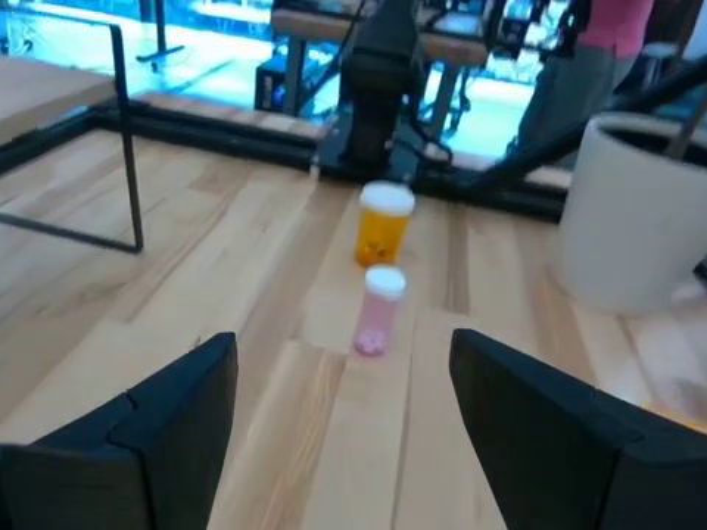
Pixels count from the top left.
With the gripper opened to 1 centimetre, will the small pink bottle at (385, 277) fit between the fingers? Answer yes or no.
no
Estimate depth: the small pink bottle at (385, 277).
Approximately 31.4 centimetres.
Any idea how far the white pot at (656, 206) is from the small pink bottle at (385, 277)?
Around 22.0 centimetres, point to point.
